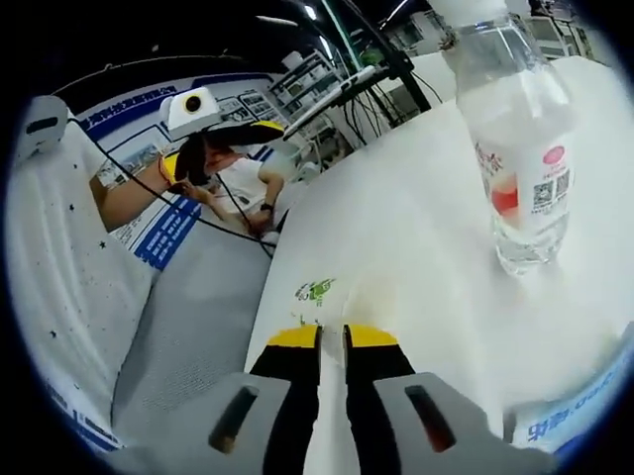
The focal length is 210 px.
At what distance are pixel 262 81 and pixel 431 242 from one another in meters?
5.13

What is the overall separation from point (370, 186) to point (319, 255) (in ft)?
0.45

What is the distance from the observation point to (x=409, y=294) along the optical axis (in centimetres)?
16.2

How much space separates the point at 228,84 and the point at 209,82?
47.8 centimetres

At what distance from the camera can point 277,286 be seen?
302 millimetres

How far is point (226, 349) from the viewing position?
25.3 cm

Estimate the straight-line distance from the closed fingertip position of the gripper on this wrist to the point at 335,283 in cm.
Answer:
2.4

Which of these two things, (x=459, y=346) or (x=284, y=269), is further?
(x=284, y=269)

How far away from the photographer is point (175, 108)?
0.18m

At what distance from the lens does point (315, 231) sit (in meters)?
0.34

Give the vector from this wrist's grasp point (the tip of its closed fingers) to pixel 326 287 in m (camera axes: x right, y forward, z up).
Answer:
(-0.012, 0.015, 0.015)

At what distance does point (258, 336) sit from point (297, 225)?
22.3cm

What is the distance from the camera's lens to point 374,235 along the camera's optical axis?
242 mm

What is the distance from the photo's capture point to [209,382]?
20.4 cm

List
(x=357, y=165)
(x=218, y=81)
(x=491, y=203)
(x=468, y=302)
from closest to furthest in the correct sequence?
(x=491, y=203) → (x=468, y=302) → (x=357, y=165) → (x=218, y=81)

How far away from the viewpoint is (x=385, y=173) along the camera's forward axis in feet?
1.04

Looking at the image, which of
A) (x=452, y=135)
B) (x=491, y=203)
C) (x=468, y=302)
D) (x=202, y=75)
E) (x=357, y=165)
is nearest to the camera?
(x=491, y=203)

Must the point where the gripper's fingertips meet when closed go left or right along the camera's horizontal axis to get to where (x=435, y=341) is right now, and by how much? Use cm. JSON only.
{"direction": "right", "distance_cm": 6.5}

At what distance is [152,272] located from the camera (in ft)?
0.82

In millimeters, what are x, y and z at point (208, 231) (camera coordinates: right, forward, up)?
(-219, 338, -1)

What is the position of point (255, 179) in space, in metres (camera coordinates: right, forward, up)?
(-0.390, 1.047, 0.273)

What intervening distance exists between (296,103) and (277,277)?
4.69 metres

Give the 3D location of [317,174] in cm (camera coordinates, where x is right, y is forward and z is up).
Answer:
(-7.0, 134.9, 37.1)

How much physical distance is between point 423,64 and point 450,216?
1885mm

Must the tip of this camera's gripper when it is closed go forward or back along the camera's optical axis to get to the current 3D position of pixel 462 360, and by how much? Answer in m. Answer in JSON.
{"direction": "back", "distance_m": 0.031}

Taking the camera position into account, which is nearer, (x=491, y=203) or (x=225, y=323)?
(x=491, y=203)

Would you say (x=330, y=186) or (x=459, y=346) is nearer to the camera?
(x=459, y=346)
